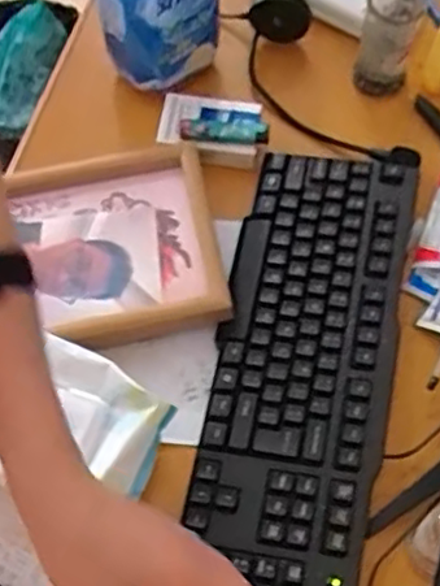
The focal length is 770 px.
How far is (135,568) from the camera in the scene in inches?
16.05

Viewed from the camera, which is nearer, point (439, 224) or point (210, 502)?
point (210, 502)

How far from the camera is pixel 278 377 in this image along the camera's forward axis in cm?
61.8

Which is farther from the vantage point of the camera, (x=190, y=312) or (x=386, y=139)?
(x=386, y=139)

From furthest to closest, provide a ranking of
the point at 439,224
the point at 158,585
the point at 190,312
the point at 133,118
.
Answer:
1. the point at 133,118
2. the point at 439,224
3. the point at 190,312
4. the point at 158,585

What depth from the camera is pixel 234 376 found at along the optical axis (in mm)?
622

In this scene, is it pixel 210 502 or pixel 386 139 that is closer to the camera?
pixel 210 502

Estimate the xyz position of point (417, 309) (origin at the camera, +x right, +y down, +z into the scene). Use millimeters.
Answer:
(175, 15, 679)

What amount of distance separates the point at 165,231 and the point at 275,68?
8.96 inches

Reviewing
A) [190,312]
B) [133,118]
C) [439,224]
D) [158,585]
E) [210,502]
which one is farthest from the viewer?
[133,118]

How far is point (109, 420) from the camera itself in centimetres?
58.5

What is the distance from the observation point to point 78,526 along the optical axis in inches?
15.96

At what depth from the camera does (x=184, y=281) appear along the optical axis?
671 millimetres

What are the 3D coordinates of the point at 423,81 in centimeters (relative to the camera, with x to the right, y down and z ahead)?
(21.2, -21.4, 83.4)

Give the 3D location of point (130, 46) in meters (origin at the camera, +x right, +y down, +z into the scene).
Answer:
(-0.077, -0.211, 0.726)

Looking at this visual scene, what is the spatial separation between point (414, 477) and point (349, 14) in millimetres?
481

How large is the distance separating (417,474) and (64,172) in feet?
1.365

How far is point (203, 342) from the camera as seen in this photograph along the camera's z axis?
681mm

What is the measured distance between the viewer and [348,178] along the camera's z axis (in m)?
0.712

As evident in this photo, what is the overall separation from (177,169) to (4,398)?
0.363 meters

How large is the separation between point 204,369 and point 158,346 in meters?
0.046

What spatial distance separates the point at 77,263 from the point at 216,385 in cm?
16.7

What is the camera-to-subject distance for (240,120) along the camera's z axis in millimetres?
737
